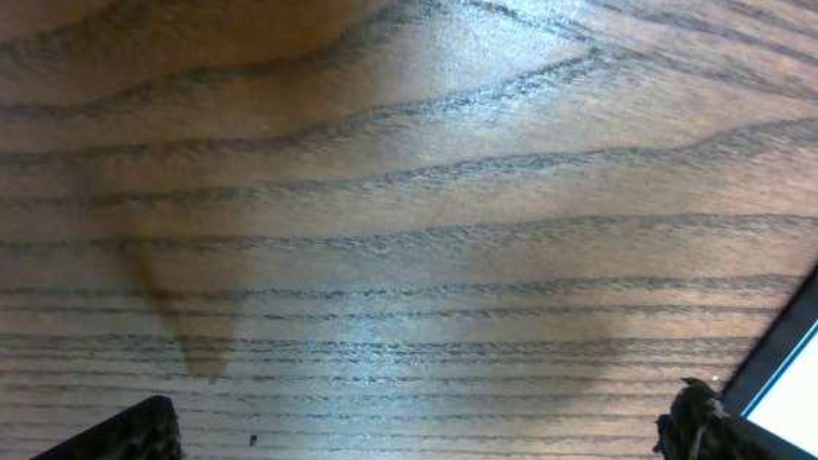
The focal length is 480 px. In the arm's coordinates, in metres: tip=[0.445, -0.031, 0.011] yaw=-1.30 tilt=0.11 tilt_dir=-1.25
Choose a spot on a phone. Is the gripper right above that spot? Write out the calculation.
Phone: pixel (799, 386)
Where the gripper would land: (398, 365)
Offset right in the picture ≈ 0.106 m
Offset up in the picture ≈ -0.012 m
Picture right, in the arm's axes = (cos(yaw), sin(yaw)) = (cos(-1.30), sin(-1.30)) = (0.267, -0.964)
Picture up, in the arm's axes = (-sin(yaw), cos(yaw)) = (0.964, 0.267)
Move = offset right · picture right + offset up · picture up = 0.106 · (0.267, -0.964) + (-0.012) · (0.964, 0.267) = (0.017, -0.105) m
Target = tip + move = (0.445, -0.031) + (0.017, -0.105) = (0.462, -0.136) m
Length of the move = √(0.017² + (-0.105)²) = 0.106 m
Lined up (within 0.02 m)? 0.106 ≥ 0.02, so no
